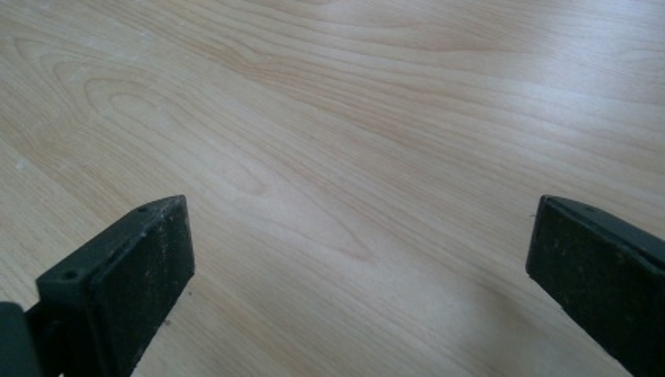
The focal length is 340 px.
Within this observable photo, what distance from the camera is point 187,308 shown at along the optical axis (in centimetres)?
10.9

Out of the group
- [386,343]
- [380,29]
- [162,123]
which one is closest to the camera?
[386,343]

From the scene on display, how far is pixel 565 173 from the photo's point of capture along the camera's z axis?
0.12 m

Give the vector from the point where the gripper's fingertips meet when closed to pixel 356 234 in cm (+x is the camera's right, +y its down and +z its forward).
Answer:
(0.0, 1.0, 0.6)

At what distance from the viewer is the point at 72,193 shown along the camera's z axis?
0.458 ft

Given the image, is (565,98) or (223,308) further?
(565,98)

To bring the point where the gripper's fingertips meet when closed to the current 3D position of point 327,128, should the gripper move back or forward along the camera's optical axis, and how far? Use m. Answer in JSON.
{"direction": "forward", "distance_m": 0.036}

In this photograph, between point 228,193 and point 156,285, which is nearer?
point 156,285

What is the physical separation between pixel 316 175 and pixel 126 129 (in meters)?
0.10

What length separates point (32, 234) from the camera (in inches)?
5.11

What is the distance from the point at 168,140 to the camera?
0.497 feet

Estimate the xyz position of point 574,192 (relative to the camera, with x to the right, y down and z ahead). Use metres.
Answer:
(0.086, 0.002, 0.120)

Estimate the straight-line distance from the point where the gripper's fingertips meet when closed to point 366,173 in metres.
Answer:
0.02

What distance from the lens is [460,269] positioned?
10.9 cm

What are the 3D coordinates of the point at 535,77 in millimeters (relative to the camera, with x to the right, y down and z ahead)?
(93, -50, 154)

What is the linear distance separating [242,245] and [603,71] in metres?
0.17

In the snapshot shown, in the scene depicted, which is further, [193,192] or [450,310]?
[193,192]

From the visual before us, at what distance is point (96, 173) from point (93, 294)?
0.362 ft

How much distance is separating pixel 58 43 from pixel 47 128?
0.248 feet

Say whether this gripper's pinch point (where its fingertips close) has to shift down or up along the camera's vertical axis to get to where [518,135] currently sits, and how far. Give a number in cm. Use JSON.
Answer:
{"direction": "up", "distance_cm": 2.8}

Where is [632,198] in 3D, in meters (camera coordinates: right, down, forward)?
(0.104, 0.004, 0.117)

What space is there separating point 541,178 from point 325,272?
0.283 ft

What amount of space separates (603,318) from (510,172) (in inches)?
2.72

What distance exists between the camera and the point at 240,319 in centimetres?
10.6

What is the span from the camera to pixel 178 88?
0.17 metres

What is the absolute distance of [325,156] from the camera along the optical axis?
0.14m

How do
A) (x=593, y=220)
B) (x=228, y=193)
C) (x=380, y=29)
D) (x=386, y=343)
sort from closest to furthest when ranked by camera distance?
(x=593, y=220)
(x=386, y=343)
(x=228, y=193)
(x=380, y=29)
